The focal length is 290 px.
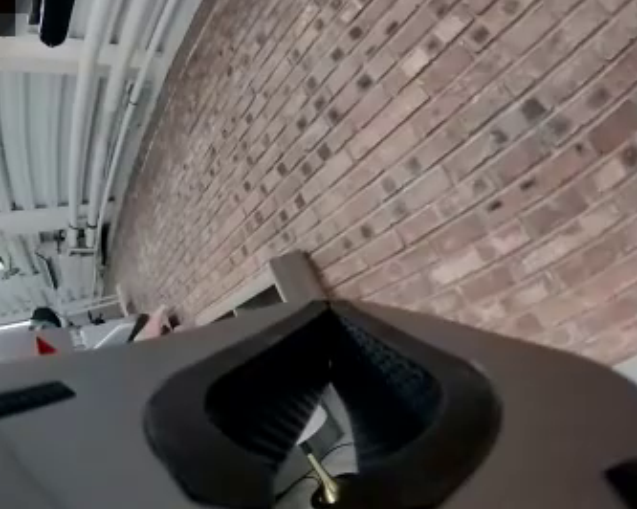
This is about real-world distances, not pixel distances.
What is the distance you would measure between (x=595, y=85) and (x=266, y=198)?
87.8 cm

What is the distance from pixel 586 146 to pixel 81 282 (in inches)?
192.26

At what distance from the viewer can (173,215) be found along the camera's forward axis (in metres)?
1.465

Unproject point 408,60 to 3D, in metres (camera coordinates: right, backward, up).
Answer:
(0.193, -0.498, 0.397)

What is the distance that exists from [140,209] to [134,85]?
2.993 feet

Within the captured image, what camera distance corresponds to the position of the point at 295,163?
0.791 m

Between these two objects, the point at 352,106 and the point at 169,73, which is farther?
the point at 169,73

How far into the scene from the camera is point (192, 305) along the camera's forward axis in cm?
154.3

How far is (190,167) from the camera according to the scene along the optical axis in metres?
1.225

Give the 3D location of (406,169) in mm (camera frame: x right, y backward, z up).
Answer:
(190, -586, 175)

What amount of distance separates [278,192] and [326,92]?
337 millimetres

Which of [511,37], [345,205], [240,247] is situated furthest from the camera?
[240,247]

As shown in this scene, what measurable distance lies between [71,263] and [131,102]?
2.697 m

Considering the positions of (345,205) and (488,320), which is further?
(345,205)

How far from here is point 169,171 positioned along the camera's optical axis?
140.4cm

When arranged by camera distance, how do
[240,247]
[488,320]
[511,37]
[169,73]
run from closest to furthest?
[511,37] < [488,320] < [240,247] < [169,73]

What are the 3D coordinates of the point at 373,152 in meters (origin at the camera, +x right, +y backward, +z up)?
(0.127, -0.623, 0.227)

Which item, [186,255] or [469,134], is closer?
[469,134]

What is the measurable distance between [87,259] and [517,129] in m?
4.043

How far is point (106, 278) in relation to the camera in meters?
3.530

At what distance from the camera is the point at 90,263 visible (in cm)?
313.1

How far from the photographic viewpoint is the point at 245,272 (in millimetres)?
1101

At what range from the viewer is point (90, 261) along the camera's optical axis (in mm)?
3088
